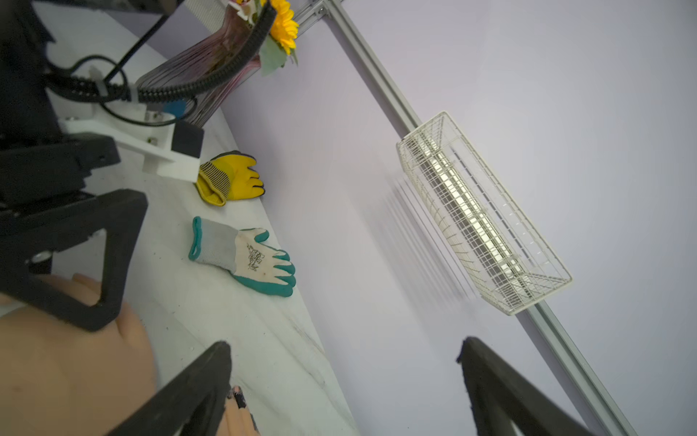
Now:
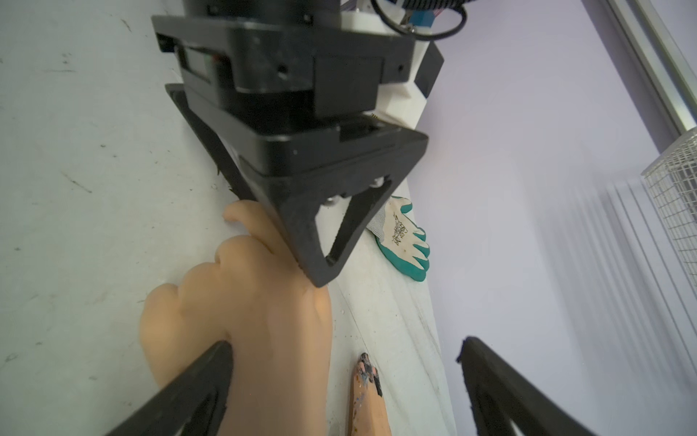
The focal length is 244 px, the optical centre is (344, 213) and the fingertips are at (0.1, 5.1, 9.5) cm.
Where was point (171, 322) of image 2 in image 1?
out of view
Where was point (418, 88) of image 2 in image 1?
[180, 153]
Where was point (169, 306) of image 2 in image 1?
out of view
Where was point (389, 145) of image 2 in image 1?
[86, 209]
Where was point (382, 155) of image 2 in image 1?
[81, 217]
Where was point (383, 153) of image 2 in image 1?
[81, 216]
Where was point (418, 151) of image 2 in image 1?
[137, 206]
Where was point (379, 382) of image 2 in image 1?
[244, 398]
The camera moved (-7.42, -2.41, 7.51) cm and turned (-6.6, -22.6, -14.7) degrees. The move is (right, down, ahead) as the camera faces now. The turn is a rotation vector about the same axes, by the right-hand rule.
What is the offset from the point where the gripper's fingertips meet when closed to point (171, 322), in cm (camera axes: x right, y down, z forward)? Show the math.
Match in image 1: out of view, so can't triangulate
Estimated depth ≈ 11.4 cm
Right of the camera ≈ -8.1 cm
Down from the camera ≈ 4.8 cm
From the fingertips = (right, down, depth) - fingertips = (-8.1, 4.8, 11.4) - (0.1, 5.1, 9.5) = (-8.2, -0.3, 1.9) cm
Between the fingers? no
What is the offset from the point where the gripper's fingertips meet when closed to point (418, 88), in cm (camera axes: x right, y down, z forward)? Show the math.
Match in image 1: (180, 153)
Lens distortion: small
Corrected for the turn = (180, 153) rotated by (6.6, 22.6, 14.7) degrees = (311, 109)
Parallax in x = 311 - 418 = -107 px
Pixels from centre = 311 - 344 = -33 px
Depth = (focal length × move right - pixels from centre × move ahead) / parallax = (244 × (-7.42) - (-33) × 7.51) / (-107) = (-1810.48 - (-247.83)) / (-107) = -1562.65 / (-107) = 14.6 cm
Right of the camera ≈ 4.4 cm
Down from the camera ≈ -6.9 cm
From the fingertips = (right, down, depth) - fingertips = (4.4, -6.9, 14.6) - (0.1, 5.1, 9.5) = (4.3, -12.0, 5.1) cm
Between the fingers? no
